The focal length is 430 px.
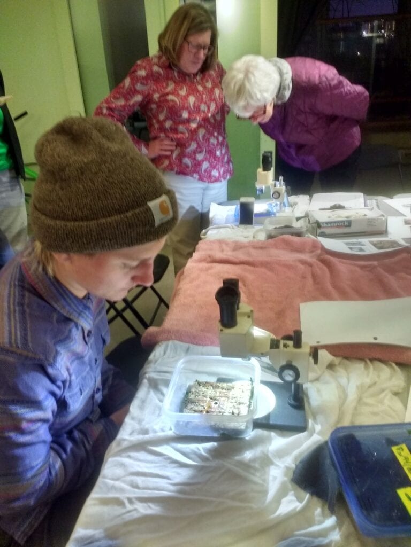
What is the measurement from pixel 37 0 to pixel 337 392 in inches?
132

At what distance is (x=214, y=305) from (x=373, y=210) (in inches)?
37.8

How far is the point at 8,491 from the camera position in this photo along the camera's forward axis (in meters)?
0.76

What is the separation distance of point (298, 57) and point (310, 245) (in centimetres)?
106

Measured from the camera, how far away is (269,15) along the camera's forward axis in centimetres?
267

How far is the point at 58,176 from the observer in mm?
722

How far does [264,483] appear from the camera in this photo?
74 cm

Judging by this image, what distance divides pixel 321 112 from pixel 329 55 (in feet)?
4.52

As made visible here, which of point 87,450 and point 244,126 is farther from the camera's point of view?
point 244,126

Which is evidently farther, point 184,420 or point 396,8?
point 396,8

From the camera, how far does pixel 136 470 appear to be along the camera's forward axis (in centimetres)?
77

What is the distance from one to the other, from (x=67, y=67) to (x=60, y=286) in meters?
2.83

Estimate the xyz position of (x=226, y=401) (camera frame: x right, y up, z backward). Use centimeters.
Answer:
(4, -26, -87)

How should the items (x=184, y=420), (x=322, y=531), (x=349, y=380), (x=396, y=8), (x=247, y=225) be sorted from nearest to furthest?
(x=322, y=531) → (x=184, y=420) → (x=349, y=380) → (x=247, y=225) → (x=396, y=8)

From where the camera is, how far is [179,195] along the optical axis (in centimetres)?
220

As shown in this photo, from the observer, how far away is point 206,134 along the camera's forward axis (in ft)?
7.04

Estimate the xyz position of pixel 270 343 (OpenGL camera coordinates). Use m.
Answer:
(0.13, -0.14, -0.83)

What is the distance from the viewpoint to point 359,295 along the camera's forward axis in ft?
4.36

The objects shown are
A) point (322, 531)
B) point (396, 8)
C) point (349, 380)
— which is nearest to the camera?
point (322, 531)

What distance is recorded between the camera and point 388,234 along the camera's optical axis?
177 centimetres

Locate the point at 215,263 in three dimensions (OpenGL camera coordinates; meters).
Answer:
(0.04, 0.04, -1.55)

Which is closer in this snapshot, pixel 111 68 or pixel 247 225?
pixel 247 225

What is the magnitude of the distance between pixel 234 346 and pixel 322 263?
2.76 feet
